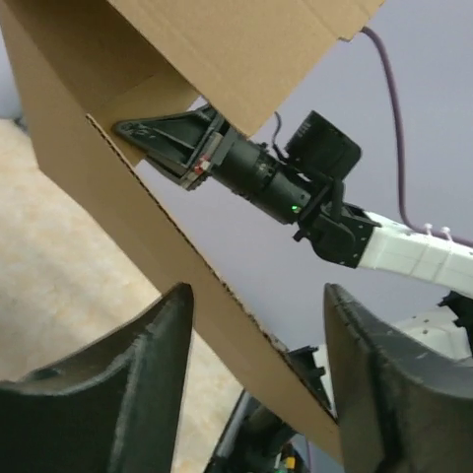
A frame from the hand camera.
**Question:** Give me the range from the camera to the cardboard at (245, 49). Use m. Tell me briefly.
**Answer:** The cardboard sits about 0.123 m away.

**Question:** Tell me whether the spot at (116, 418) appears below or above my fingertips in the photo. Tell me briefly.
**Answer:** In the photo, the spot at (116, 418) is below the fingertips.

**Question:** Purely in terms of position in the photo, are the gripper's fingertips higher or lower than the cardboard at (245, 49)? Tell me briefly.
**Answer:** In the photo, the gripper's fingertips appear lower than the cardboard at (245, 49).

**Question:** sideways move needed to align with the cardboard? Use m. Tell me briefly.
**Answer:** Estimate: 0.003 m left.

